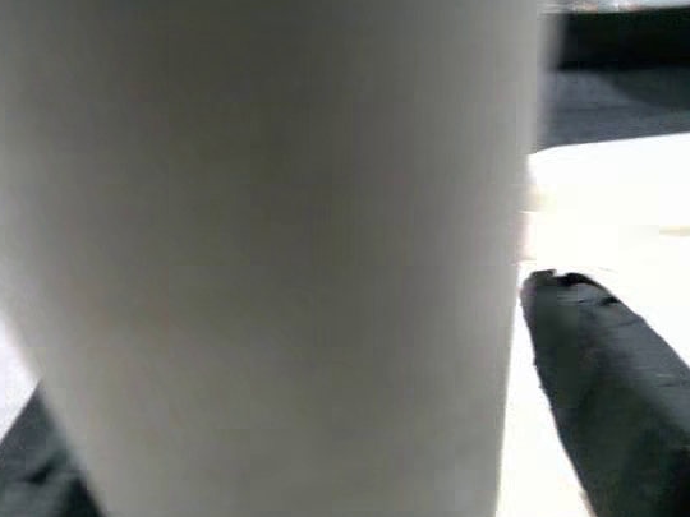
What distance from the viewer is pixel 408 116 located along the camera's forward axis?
4.0 centimetres

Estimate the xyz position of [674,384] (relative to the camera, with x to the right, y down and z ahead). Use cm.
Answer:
(4.0, 1.6, 6.5)

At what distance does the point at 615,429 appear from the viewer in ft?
0.23

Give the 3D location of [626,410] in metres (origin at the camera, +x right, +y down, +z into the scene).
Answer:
(0.036, 0.019, 0.067)

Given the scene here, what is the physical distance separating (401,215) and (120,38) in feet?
0.08

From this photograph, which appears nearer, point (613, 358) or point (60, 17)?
point (60, 17)

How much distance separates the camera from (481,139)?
0.04 meters

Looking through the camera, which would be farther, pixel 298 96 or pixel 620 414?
pixel 620 414

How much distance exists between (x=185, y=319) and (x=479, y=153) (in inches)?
1.16

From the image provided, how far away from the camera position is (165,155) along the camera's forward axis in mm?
38

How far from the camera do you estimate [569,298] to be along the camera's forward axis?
8.4 cm

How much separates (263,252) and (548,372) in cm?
6.1

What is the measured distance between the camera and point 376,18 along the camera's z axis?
3.6cm

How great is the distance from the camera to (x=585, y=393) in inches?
2.95

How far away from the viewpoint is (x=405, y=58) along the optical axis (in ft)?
0.12

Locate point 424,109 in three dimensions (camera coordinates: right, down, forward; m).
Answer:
(0.006, -0.012, 0.040)

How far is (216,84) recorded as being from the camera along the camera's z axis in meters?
0.04

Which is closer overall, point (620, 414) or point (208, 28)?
point (208, 28)

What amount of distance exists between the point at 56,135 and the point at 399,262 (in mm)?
29
